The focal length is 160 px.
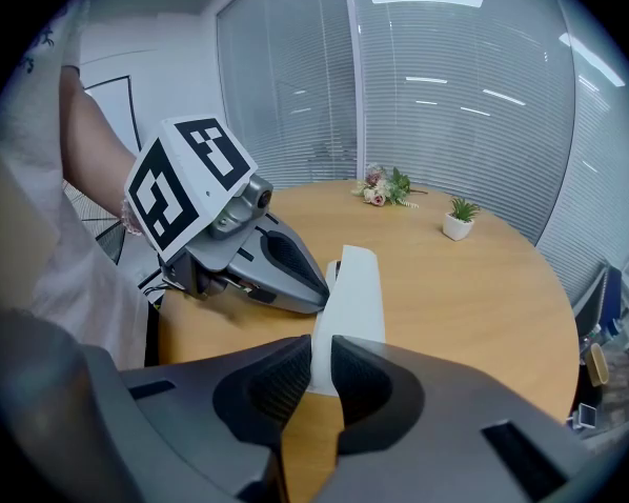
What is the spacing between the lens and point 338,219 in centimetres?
39.7

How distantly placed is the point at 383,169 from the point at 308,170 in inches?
26.94

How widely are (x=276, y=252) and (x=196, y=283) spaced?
0.089 metres

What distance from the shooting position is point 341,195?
1.863 feet

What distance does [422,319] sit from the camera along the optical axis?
159 mm

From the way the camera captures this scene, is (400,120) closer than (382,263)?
No

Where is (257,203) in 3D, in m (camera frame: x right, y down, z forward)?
(-0.052, -0.043, 0.136)

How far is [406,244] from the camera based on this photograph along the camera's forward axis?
286 mm

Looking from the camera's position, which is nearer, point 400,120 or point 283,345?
point 283,345

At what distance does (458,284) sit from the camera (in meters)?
0.190

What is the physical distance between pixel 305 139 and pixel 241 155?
1.022m

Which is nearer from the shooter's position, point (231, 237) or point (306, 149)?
point (231, 237)

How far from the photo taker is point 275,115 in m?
0.899

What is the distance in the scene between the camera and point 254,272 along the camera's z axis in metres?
0.123

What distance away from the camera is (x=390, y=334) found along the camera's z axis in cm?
15.3

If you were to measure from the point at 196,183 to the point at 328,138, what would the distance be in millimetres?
1019

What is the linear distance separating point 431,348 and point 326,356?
0.391 ft

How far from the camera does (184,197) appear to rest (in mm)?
69

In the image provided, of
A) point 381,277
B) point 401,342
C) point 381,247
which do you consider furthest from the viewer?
point 381,247

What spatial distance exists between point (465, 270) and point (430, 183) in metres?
0.700

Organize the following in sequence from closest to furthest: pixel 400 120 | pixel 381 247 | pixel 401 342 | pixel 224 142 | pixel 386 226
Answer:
1. pixel 224 142
2. pixel 401 342
3. pixel 381 247
4. pixel 386 226
5. pixel 400 120

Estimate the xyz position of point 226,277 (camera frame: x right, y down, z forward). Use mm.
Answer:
(-76, 22, 126)

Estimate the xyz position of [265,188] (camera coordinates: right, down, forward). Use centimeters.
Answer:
(-4.4, -5.7, 13.6)
